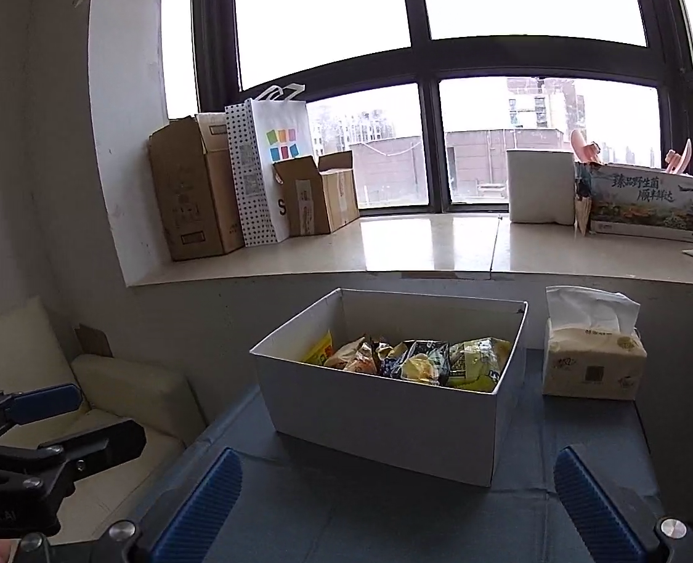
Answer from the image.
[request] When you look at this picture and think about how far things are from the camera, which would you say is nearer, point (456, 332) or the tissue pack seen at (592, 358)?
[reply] The tissue pack seen at (592, 358).
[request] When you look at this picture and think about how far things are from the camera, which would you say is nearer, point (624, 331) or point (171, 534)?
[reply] Point (171, 534).
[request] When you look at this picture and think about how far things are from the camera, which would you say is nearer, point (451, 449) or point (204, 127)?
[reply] Point (451, 449).
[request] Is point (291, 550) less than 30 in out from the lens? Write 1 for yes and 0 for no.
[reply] 1
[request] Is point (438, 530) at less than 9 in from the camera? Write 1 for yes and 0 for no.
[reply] 0
